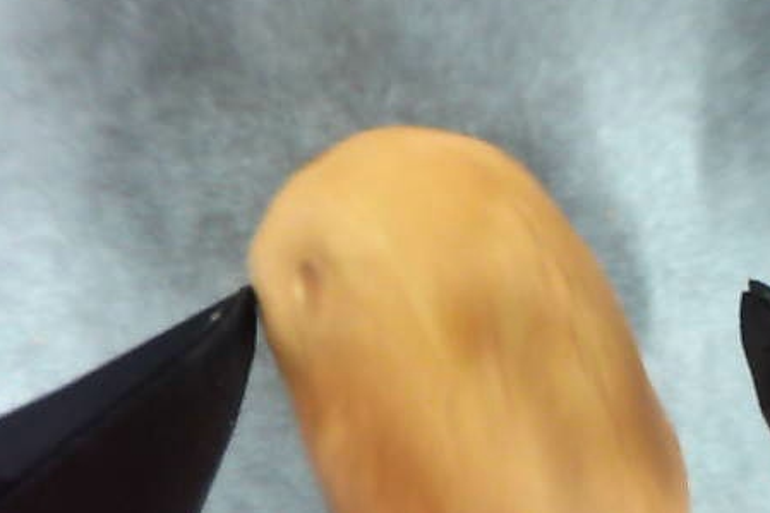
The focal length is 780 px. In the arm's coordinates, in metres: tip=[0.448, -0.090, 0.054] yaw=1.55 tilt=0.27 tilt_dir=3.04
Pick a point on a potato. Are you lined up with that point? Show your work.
Potato: at (484, 426)
Going straight down, the gripper lands at: (499, 311)
Gap right in the image ≈ -0.003 m
Gap up in the image ≈ -0.012 m
Image right, in the arm's axes = (cos(yaw), sin(yaw)) = (cos(1.55), sin(1.55)) = (0.021, 1.000)
Image up, in the arm's axes = (-sin(yaw), cos(yaw)) = (-1.000, 0.021)
Move = gap right × image right + gap up × image up = -0.003 × (0.021, 1.000) + (-0.012) × (-1.000, 0.021) = (0.012, -0.003) m
Goal = tip + move = (0.448, -0.090) + (0.012, -0.003) = (0.460, -0.093) m
Length of the move = √(0.012² + (-0.003)²) = 0.012 m
Lined up (within 0.02 m)? 0.012 < 0.02, so yes
